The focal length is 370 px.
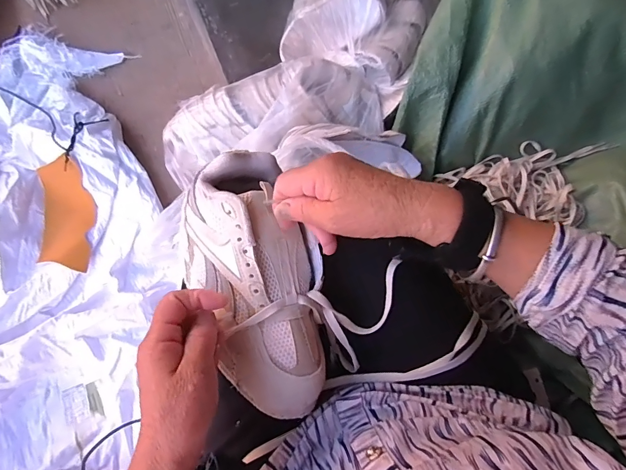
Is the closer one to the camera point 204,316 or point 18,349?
point 204,316

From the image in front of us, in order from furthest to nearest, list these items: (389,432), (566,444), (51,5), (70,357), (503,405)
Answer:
(51,5), (70,357), (503,405), (389,432), (566,444)

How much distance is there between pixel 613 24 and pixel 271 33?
0.77 metres

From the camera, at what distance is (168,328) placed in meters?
0.28

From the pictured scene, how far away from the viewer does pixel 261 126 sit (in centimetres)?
70.3

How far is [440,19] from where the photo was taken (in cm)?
64.7

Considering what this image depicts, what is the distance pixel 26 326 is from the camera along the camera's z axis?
0.74m

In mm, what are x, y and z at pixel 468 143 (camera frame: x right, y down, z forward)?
(295, -173, 705)

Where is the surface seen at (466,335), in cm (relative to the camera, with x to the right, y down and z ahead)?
(15.4, 10.1, 37.4)

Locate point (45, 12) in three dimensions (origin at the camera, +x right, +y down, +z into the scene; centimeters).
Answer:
(-64.7, -53.9, 90.3)

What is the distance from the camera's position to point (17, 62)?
2.822 ft

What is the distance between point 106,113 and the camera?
814mm

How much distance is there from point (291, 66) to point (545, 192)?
527mm

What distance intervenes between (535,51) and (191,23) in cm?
77.9

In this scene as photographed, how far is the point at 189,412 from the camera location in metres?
0.25

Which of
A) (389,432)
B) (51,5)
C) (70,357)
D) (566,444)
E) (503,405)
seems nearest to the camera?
(566,444)

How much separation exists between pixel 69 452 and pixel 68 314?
0.25m

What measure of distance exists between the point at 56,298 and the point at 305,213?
68.3cm

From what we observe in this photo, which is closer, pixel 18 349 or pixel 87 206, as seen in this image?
pixel 18 349

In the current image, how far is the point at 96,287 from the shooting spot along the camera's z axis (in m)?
0.74

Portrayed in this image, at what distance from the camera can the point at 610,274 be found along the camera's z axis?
247 mm

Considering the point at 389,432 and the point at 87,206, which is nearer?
the point at 389,432

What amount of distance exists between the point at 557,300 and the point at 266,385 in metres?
0.24
